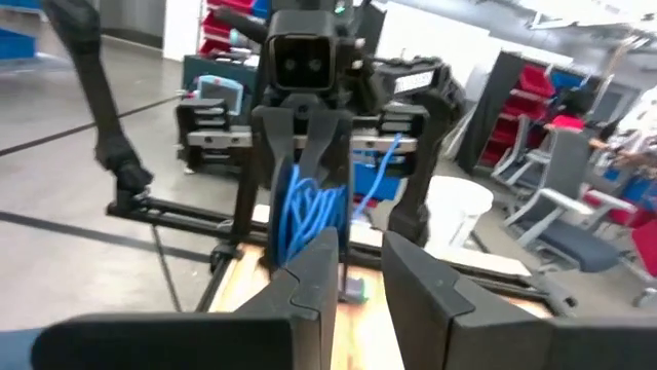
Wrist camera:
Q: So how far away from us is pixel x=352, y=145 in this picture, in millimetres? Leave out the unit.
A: 254
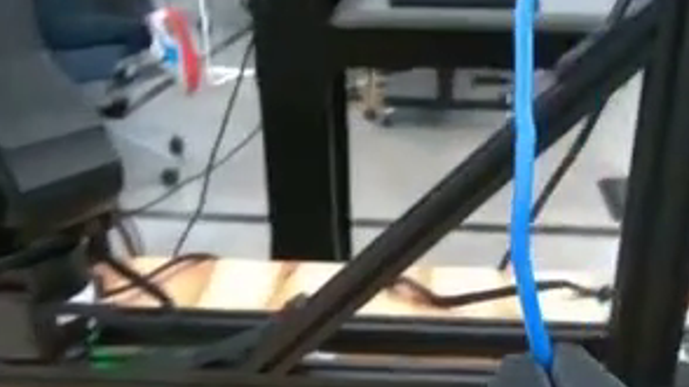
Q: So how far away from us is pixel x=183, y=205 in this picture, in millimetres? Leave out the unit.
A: 2508
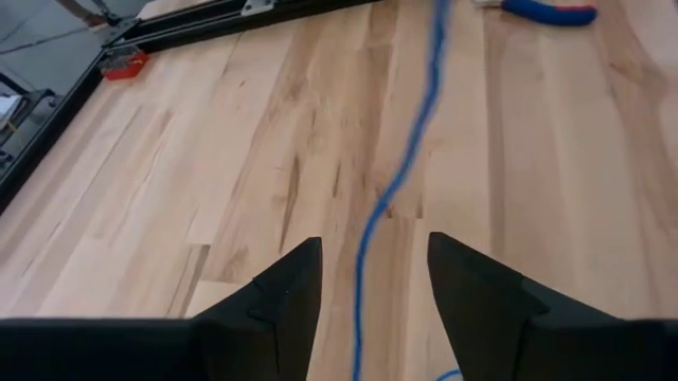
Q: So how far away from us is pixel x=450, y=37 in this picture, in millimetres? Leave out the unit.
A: 330
